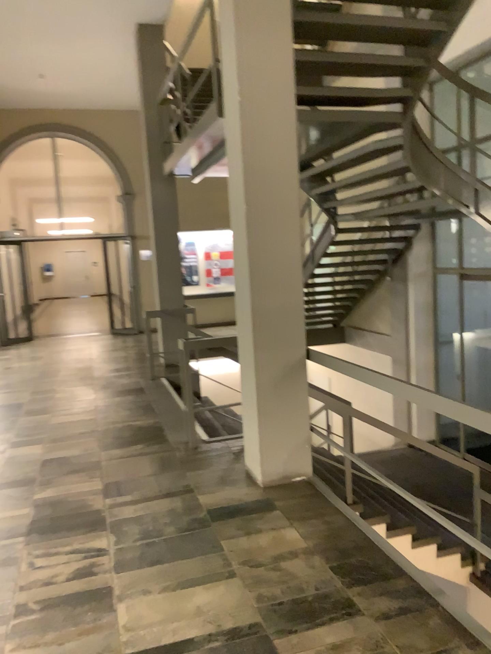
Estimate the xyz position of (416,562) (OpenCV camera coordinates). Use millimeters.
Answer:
(804, 1130, 2549)

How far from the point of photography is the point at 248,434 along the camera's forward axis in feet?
12.2

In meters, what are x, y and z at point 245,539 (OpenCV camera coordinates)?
(0.01, 1.20, 2.99)

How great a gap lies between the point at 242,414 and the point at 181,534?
3.05 feet

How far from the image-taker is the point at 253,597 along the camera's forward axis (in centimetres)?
246

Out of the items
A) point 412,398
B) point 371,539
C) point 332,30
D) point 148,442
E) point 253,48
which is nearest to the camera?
point 412,398

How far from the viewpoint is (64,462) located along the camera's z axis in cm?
429

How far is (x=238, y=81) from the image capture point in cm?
337

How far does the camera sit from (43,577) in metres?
2.73

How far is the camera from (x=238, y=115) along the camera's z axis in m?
3.39

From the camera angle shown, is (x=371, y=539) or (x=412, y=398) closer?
(x=412, y=398)

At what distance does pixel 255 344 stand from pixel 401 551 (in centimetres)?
154

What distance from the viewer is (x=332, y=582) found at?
2.53 m

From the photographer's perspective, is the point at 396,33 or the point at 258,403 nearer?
the point at 258,403

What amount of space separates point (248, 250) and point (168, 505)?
171cm

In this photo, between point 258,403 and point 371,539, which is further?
point 258,403

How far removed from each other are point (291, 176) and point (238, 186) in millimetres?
359

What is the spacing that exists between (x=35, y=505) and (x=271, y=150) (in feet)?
9.04

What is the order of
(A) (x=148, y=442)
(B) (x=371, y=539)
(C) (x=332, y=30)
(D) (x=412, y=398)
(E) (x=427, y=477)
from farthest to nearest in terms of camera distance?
(A) (x=148, y=442) > (C) (x=332, y=30) > (B) (x=371, y=539) > (E) (x=427, y=477) > (D) (x=412, y=398)

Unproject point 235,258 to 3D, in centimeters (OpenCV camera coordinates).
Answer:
(-6, -40, 350)

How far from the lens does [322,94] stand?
4.47 metres

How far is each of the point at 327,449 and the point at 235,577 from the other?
1.23 m

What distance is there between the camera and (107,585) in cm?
262
